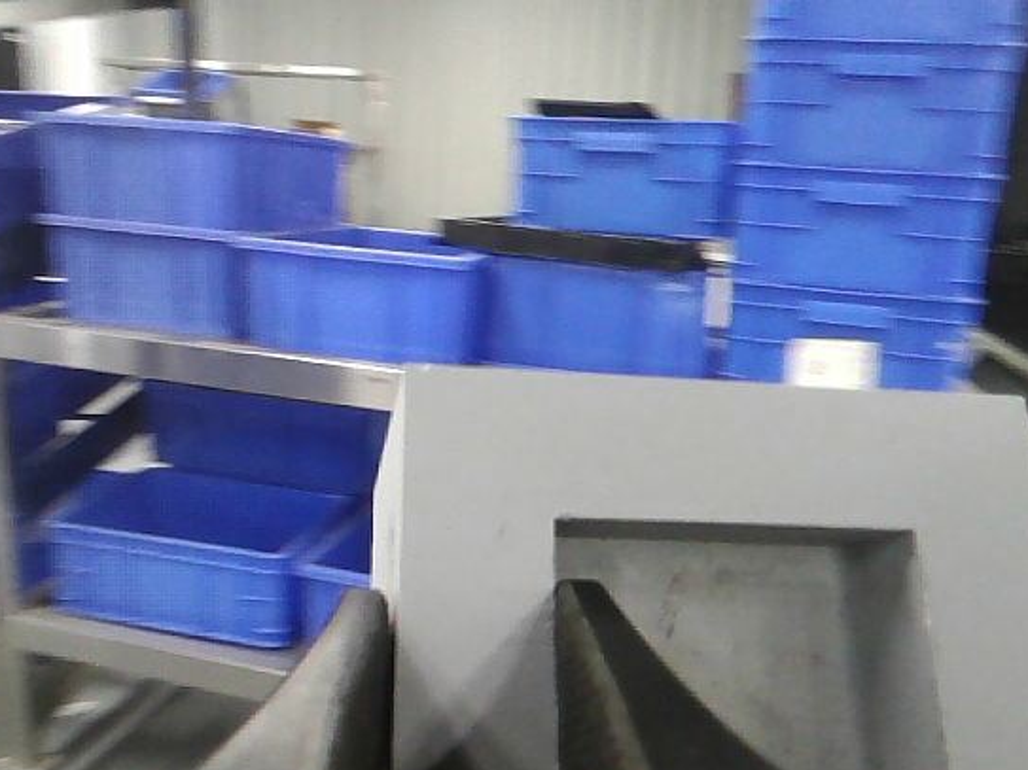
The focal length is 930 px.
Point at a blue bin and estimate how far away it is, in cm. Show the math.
Pixel: (646, 178)
Endpoints: (519, 173), (727, 180)
Apparent span = sqrt((727 - 519)**2 + (180 - 173)**2) = 208 px
Real span ~ 27.4 cm
Distance = focal length * real span / apparent span = 930 * 27.4 / 208 = 122.5 cm
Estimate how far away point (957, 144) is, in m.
1.075
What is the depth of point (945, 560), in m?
0.136
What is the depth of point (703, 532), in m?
0.138
